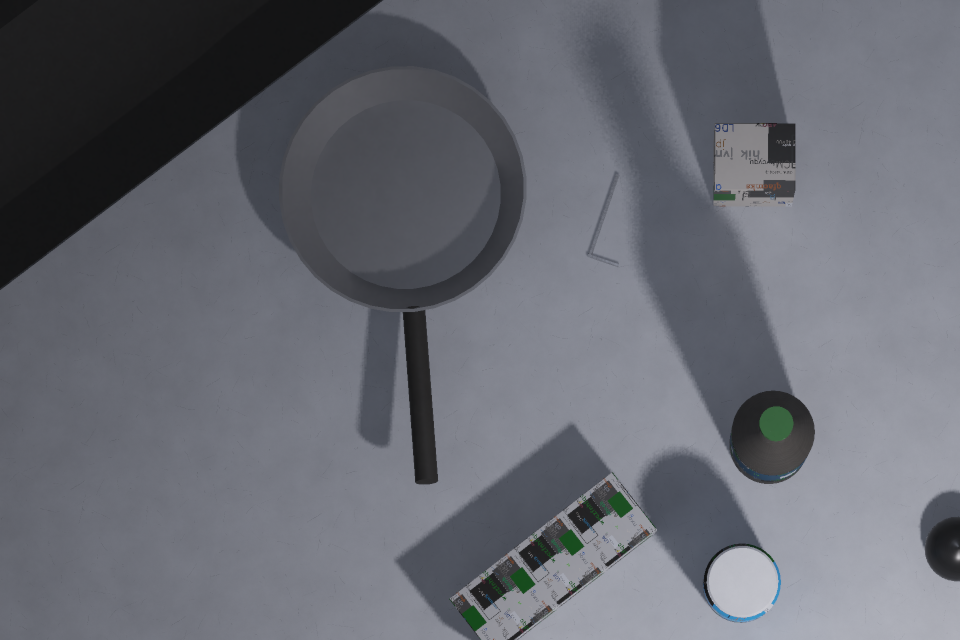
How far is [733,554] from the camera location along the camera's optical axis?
349.1 centimetres

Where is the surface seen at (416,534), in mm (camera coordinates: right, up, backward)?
(-61, -208, -3646)

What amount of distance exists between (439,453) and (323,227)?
248 mm

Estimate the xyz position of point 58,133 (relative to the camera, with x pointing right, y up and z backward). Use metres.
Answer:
(-0.407, 0.180, -3.635)

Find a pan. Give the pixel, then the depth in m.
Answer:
(404, 205), 3.674 m

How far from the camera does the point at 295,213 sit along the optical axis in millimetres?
3653

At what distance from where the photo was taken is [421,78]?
11.988 ft

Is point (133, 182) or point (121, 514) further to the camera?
point (133, 182)

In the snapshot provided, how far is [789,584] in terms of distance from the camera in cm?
362.2

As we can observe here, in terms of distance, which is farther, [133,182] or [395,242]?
[133,182]

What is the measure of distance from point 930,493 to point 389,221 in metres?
0.586

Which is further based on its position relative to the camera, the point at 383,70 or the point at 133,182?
the point at 133,182

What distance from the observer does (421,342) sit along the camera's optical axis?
3.615 meters

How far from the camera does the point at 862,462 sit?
363.0 cm

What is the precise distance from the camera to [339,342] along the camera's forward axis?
3668mm

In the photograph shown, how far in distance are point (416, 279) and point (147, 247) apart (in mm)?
266

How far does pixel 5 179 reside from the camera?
365.5 centimetres

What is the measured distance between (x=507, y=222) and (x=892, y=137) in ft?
1.258
